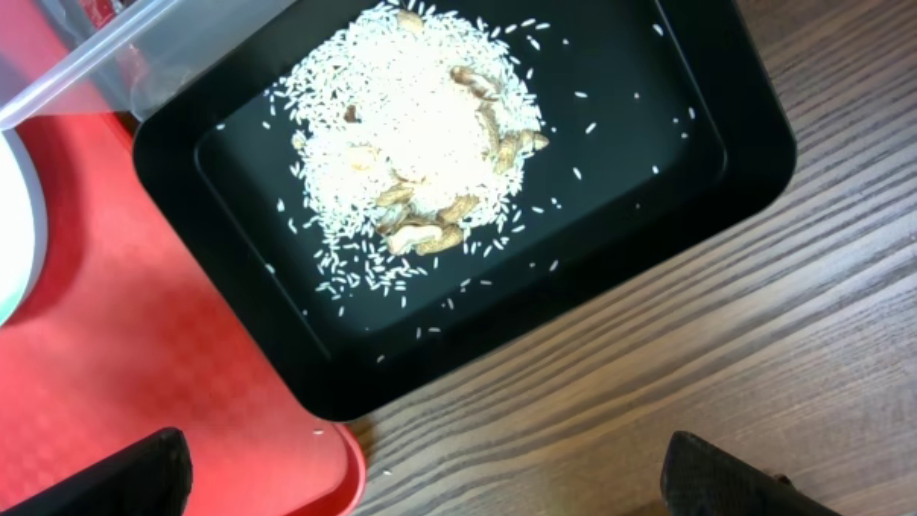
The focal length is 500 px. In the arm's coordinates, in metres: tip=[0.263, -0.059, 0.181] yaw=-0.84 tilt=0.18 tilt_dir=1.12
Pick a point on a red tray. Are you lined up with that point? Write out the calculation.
Red tray: pixel (123, 356)
Spot straight below the gripper: (451, 249)
Offset right in the picture: about -0.213 m
Offset up in the picture: about -0.077 m
Picture right, in the arm's axes = (cos(yaw), sin(yaw)) = (cos(-0.84), sin(-0.84)) = (0.667, -0.745)
Picture up, in the arm's axes = (-sin(yaw), cos(yaw)) = (0.745, 0.667)
Move = offset right * picture right + offset up * picture up = -0.213 * (0.667, -0.745) + (-0.077) * (0.745, 0.667) = (-0.199, 0.107) m
New position = tip + move = (0.263, -0.059) + (-0.199, 0.107) = (0.064, 0.048) m
Length of the move = sqrt((-0.199)^2 + 0.107^2) = 0.226 m
Lined up (within 0.02 m)? 0.226 >= 0.02, so no
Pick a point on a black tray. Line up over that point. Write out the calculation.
Black tray: pixel (634, 215)
Spot straight below the gripper: (451, 249)
Offset right in the picture: about 0.098 m
Offset up in the picture: about 0.021 m
Picture right, in the arm's axes = (cos(yaw), sin(yaw)) = (cos(-0.84), sin(-0.84)) = (0.667, -0.745)
Picture up, in the arm's axes = (-sin(yaw), cos(yaw)) = (0.745, 0.667)
Move = offset right * picture right + offset up * picture up = 0.098 * (0.667, -0.745) + 0.021 * (0.745, 0.667) = (0.081, -0.059) m
New position = tip + move = (0.263, -0.059) + (0.081, -0.059) = (0.344, -0.118) m
Length of the move = sqrt(0.081^2 + (-0.059)^2) = 0.100 m
Lined up before moving (within 0.02 m)? 0.100 >= 0.02, so no
